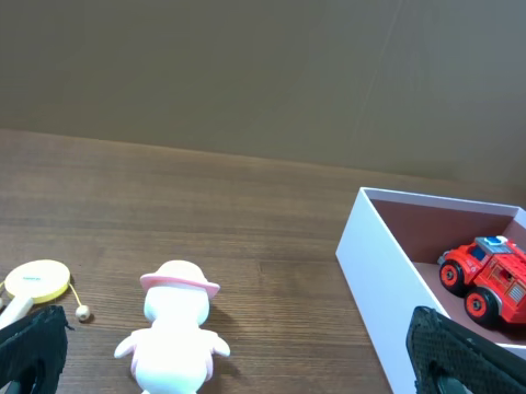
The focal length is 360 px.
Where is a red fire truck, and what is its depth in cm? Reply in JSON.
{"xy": [515, 290], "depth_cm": 31.9}
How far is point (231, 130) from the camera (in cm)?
60.3
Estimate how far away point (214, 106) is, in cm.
58.0
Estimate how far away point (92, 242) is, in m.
0.373
